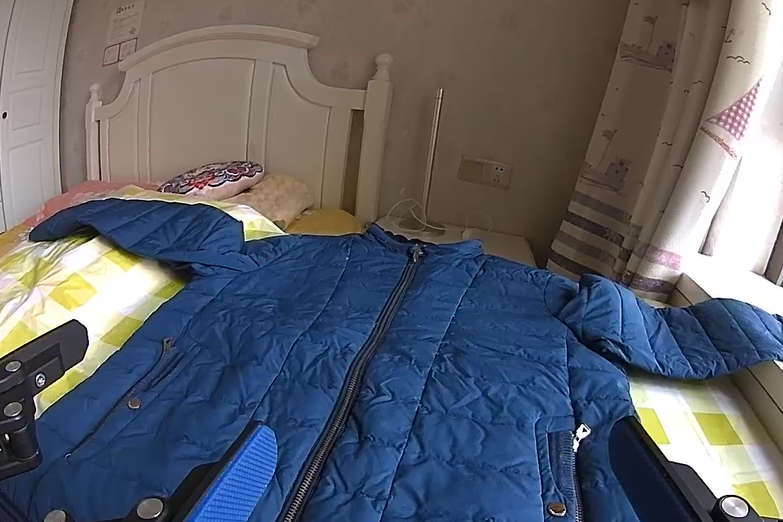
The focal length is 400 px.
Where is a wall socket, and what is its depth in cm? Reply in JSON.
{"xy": [489, 173], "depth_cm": 122.0}
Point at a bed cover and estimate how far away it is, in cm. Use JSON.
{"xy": [704, 426], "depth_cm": 34.6}
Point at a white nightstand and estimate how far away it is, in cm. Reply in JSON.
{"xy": [510, 245], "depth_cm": 120.2}
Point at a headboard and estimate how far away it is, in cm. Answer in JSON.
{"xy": [209, 94], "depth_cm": 108.9}
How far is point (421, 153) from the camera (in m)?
1.202
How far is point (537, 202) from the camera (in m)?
1.252
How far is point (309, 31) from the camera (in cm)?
102.5
